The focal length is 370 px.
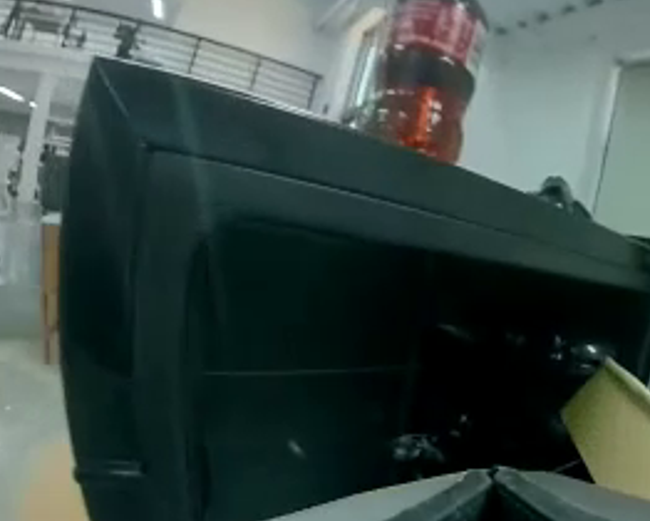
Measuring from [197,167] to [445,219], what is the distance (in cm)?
8.4

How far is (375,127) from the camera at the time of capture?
19.7 cm

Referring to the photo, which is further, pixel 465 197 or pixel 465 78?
pixel 465 78

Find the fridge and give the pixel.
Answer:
(293, 346)

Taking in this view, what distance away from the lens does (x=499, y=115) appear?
2687mm

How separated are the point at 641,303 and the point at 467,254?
21.0cm

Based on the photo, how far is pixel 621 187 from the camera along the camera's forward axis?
178.0 centimetres

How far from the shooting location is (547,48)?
226.6 centimetres

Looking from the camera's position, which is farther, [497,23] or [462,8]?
[497,23]

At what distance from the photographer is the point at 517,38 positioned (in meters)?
2.53

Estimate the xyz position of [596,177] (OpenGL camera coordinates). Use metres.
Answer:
(1.676, 0.580, -1.941)

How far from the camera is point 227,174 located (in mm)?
113

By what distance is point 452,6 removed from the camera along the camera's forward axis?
17.9 centimetres

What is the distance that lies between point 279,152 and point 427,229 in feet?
0.19

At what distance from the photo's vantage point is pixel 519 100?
249.0 cm

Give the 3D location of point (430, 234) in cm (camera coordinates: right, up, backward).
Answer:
(3.8, 1.0, -13.4)

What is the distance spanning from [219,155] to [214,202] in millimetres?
13

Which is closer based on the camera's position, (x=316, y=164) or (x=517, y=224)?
(x=316, y=164)
